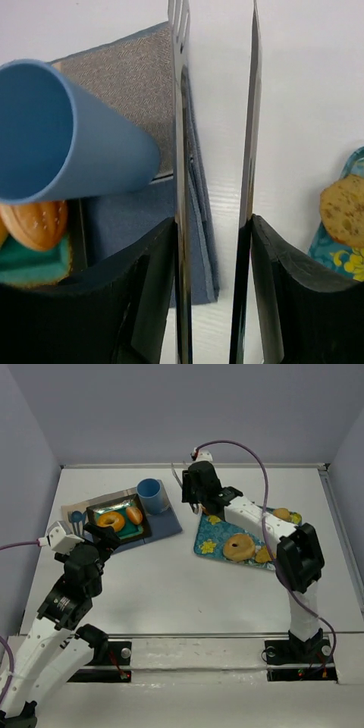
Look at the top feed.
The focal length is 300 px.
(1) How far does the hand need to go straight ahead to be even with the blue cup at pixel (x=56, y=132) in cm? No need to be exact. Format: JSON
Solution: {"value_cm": 10}
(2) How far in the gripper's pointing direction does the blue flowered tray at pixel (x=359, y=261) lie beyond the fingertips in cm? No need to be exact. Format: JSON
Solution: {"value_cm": 3}
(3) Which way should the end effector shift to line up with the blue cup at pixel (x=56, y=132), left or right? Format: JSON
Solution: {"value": "left"}
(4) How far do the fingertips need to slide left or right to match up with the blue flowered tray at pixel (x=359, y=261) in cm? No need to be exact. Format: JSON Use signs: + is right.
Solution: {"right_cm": 12}
